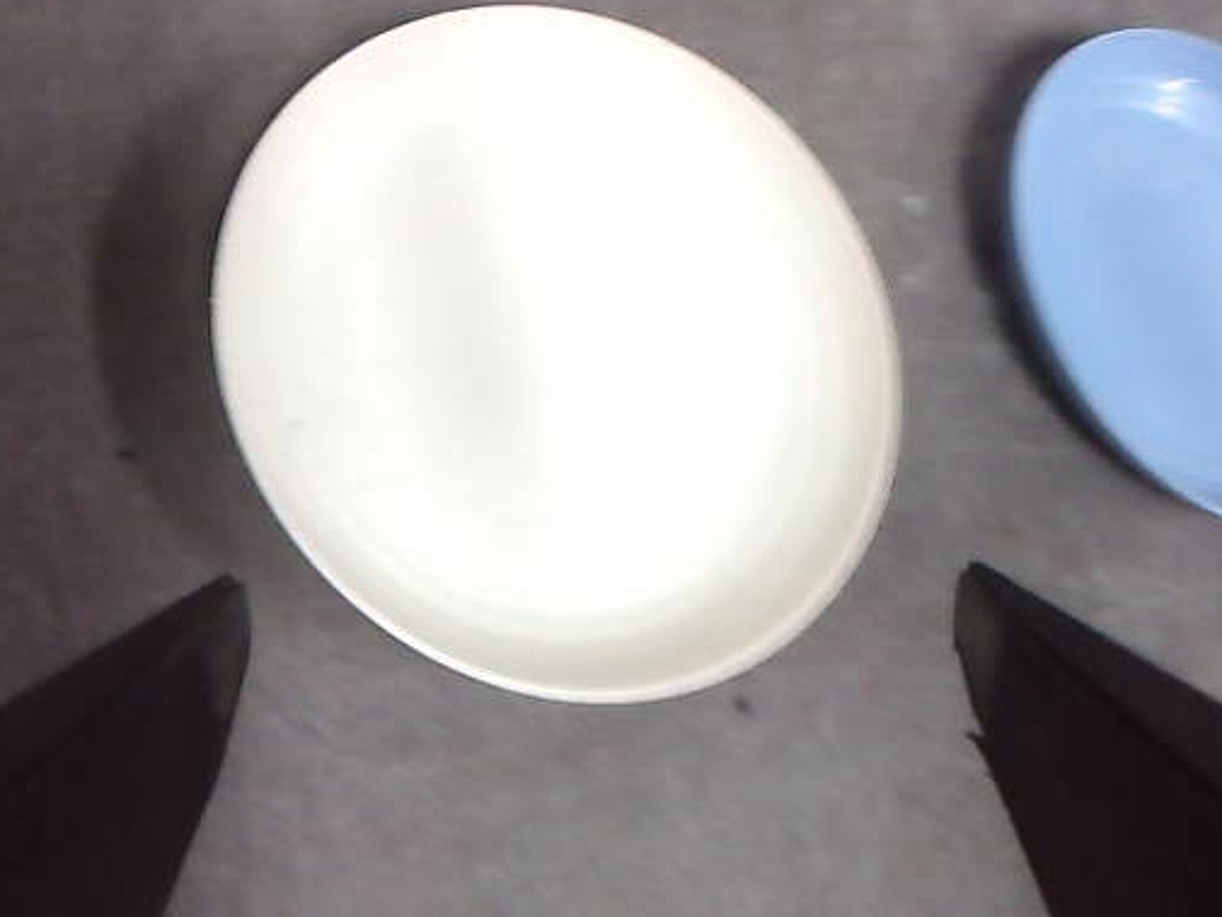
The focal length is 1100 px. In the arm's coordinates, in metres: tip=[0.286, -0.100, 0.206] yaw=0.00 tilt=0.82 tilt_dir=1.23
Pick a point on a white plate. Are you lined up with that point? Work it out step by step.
White plate: pixel (557, 349)
Where the gripper would land, going straight down: (370, 717)
Offset right in the picture ~ 0.047 m
Offset up in the picture ~ 0.106 m
Picture right, in the arm's axes = (cos(yaw), sin(yaw)) = (cos(0.00), sin(0.00)) = (1.000, 0.000)
Picture up, in the arm's axes = (-sin(yaw), cos(yaw)) = (0.000, 1.000)
Move = offset right * picture right + offset up * picture up = 0.047 * (1.000, 0.000) + 0.106 * (0.000, 1.000) = (0.047, 0.106) m
Goal = tip + move = (0.286, -0.100) + (0.047, 0.106) = (0.333, 0.006) m
Distance to move = sqrt(0.047**2 + 0.106**2) = 0.116 m
Lined up (within 0.02 m)? 0.116 >= 0.02, so no
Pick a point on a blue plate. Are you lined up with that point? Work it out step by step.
Blue plate: pixel (1199, 277)
Where the gripper would land, going straight down: (370, 717)
Offset right in the picture ~ 0.311 m
Offset up in the picture ~ 0.170 m
Picture right, in the arm's axes = (cos(yaw), sin(yaw)) = (cos(0.00), sin(0.00)) = (1.000, 0.000)
Picture up, in the arm's axes = (-sin(yaw), cos(yaw)) = (0.000, 1.000)
Move = offset right * picture right + offset up * picture up = 0.311 * (1.000, 0.000) + 0.170 * (0.000, 1.000) = (0.311, 0.170) m
Goal = tip + move = (0.286, -0.100) + (0.311, 0.170) = (0.597, 0.070) m
Distance to move = sqrt(0.311**2 + 0.170**2) = 0.354 m
Lined up (within 0.02 m)? 0.354 >= 0.02, so no
